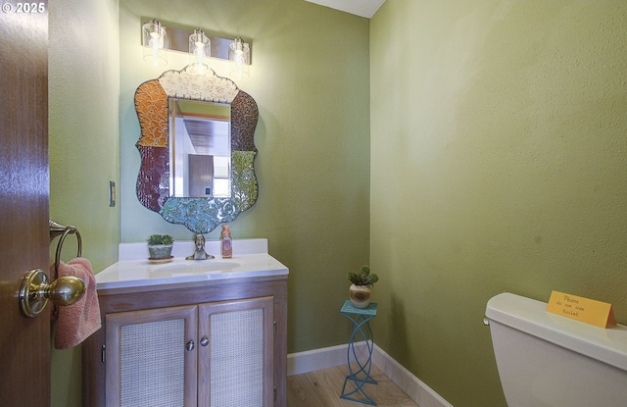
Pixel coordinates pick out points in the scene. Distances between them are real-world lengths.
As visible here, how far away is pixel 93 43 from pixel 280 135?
1.00m

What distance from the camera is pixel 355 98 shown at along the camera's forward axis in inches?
79.5

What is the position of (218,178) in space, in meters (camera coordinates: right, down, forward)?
(-0.58, -0.15, 1.70)

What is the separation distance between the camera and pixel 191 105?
5.36ft

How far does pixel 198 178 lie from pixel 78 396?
3.58ft

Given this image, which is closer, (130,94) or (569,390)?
(569,390)

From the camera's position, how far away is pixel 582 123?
911 millimetres

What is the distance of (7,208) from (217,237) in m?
1.27

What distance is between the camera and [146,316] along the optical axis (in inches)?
44.3

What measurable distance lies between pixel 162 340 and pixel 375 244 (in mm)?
1405

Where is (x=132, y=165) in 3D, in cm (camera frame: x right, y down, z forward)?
(-101, -21, 155)

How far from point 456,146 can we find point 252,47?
1370mm

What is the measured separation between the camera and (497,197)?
1171 mm

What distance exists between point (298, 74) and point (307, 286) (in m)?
1.45

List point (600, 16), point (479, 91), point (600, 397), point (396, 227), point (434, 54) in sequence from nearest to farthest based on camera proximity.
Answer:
point (600, 397), point (600, 16), point (479, 91), point (434, 54), point (396, 227)

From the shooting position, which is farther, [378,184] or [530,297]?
[378,184]

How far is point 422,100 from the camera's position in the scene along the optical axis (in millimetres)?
1564

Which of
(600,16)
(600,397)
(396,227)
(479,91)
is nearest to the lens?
(600,397)

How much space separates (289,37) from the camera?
1844 millimetres

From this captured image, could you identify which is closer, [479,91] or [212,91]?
[479,91]

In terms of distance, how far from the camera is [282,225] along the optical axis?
6.02ft

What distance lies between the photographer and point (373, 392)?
1681 mm

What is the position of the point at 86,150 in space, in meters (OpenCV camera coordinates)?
(-0.92, -0.21, 1.12)
